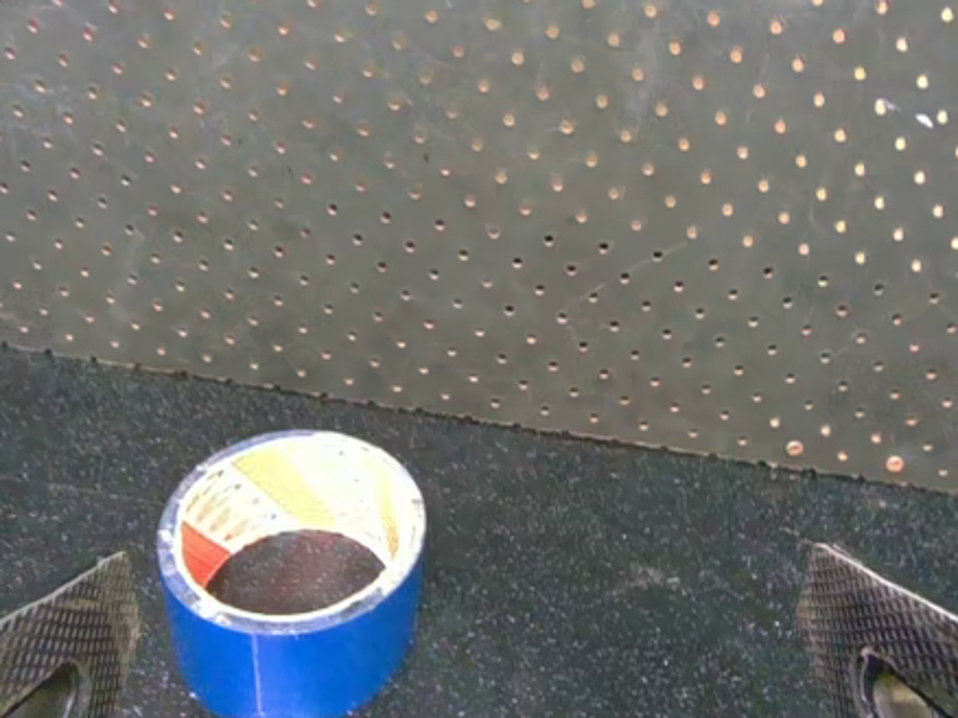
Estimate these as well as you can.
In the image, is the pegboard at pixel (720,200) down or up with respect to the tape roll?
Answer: Up
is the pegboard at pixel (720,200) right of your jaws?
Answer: Yes
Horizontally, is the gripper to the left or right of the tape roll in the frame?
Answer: Right
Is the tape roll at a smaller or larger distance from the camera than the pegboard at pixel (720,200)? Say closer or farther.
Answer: Closer
